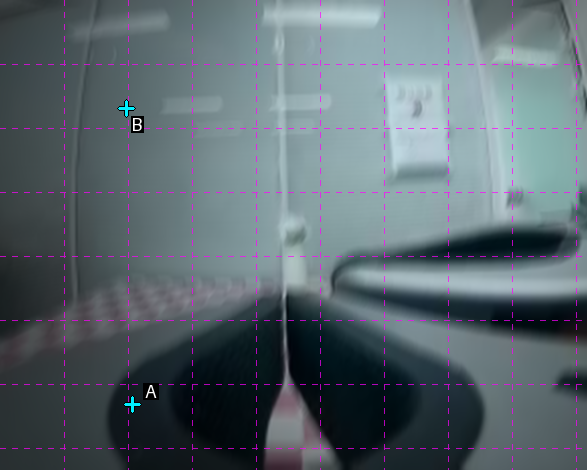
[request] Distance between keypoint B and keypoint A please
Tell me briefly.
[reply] That's roughly 1.64 meters.
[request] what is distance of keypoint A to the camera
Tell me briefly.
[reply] Roughly 0.06 meters from the viewpoint.
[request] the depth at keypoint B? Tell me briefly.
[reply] 1.32 meters, roughly.
